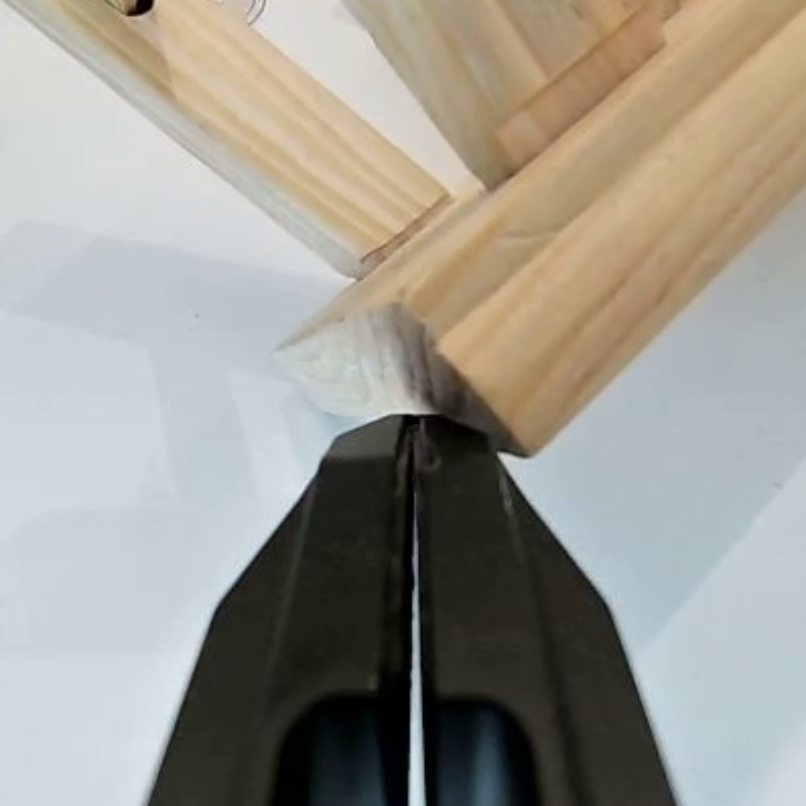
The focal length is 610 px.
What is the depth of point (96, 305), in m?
0.241
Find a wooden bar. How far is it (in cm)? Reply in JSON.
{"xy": [504, 317], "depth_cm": 8.1}
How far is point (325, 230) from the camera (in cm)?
16.7
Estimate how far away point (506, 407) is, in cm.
8.1
